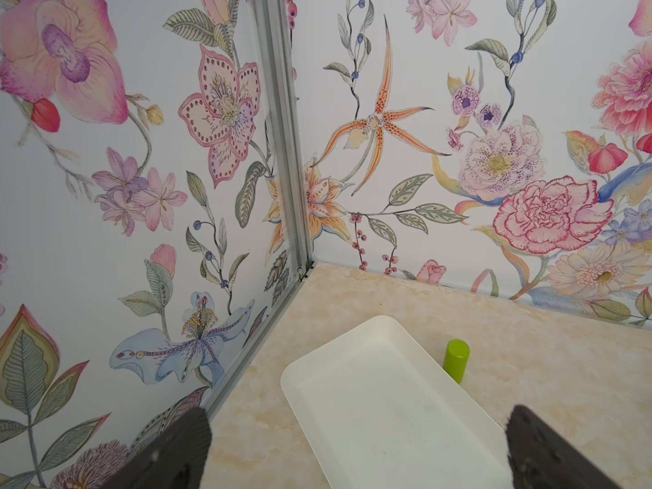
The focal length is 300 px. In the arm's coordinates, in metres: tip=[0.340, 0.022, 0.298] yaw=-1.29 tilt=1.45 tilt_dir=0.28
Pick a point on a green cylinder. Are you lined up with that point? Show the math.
Green cylinder: pixel (457, 361)
Where the gripper would land, going straight down: below the picture
Gap right in the picture ≈ 0.131 m
Gap up in the picture ≈ 0.208 m
Picture right, in the arm's axes = (cos(yaw), sin(yaw)) = (cos(-1.29), sin(-1.29)) = (0.277, -0.961)
Picture up, in the arm's axes = (-sin(yaw), cos(yaw)) = (0.961, 0.277)
Move = gap right * picture right + gap up * picture up = 0.131 * (0.277, -0.961) + 0.208 * (0.961, 0.277) = (0.236, -0.068) m
Target = tip + move = (0.340, 0.022) + (0.236, -0.068) = (0.576, -0.046) m
Length of the move = sqrt(0.236^2 + (-0.068)^2) = 0.246 m
Lined up (within 0.02 m)? 0.246 >= 0.02, so no
